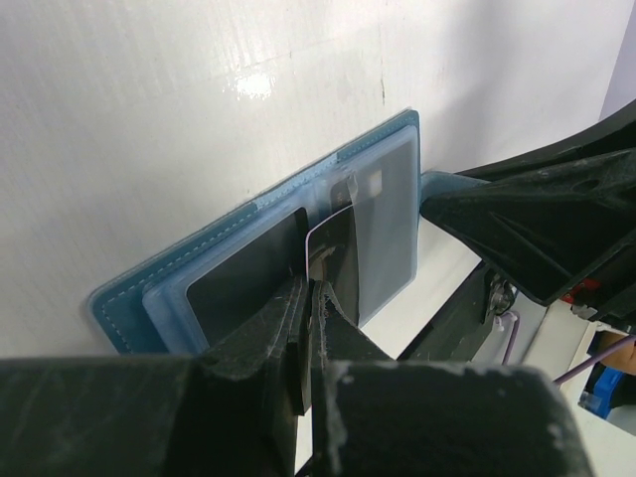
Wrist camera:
estimated 3D distance, point <521, 330> to point <297, 443>: 25.9 inches.
range point <56, 99> to point <283, 99>: 2.6 inches.
3D dist point <604, 287> to point <487, 27>: 5.9 inches.
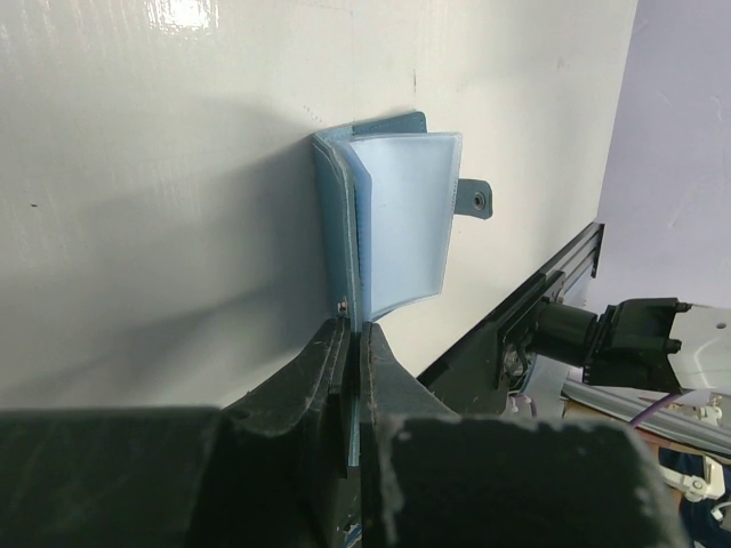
estimated 3D distance, point <239, 209> to point <658, 182>: 26.7 inches.
range point <19, 159> to point <609, 344>: 18.0 inches.
3D dist point <554, 110> to point <568, 320>: 8.3 inches.
